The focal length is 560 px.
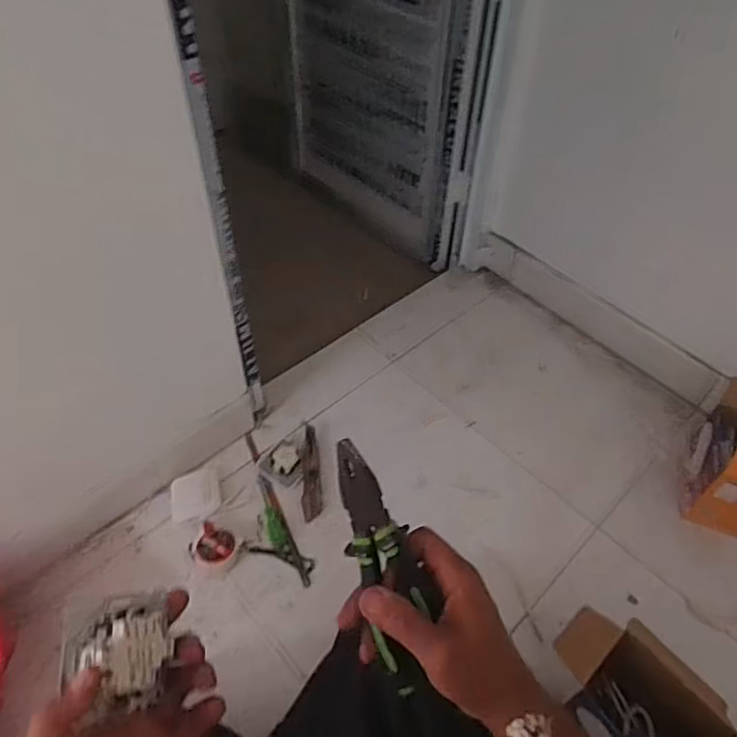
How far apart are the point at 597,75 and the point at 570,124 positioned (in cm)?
12.4

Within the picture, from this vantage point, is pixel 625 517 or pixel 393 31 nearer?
pixel 625 517

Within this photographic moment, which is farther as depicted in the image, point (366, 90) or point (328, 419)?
point (366, 90)

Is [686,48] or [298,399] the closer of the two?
[686,48]

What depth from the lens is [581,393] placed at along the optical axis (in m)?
1.118

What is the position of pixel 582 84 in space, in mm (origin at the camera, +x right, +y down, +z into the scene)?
(381, -506, 949)

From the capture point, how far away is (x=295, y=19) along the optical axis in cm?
132.7

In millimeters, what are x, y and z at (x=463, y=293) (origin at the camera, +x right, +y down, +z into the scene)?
(221, -175, 1287)

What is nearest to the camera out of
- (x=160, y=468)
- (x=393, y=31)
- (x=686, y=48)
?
(x=686, y=48)

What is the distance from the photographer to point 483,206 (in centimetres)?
126.5

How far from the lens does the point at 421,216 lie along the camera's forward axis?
4.442ft

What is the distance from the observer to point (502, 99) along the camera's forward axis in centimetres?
107.6

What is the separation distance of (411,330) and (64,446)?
671 millimetres

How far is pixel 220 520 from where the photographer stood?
0.950m

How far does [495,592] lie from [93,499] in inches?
26.73

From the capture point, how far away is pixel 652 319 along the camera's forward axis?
1.105 meters

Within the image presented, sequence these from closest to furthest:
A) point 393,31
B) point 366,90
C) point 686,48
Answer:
point 686,48 → point 393,31 → point 366,90

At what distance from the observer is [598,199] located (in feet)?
3.610

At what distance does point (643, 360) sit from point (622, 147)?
1.389 feet

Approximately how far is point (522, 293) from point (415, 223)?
0.330 meters

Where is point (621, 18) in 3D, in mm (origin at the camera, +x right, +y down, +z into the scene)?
(405, -562, 845)

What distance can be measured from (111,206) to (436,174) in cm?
68.5

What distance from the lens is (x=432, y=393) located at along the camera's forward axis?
1088 mm
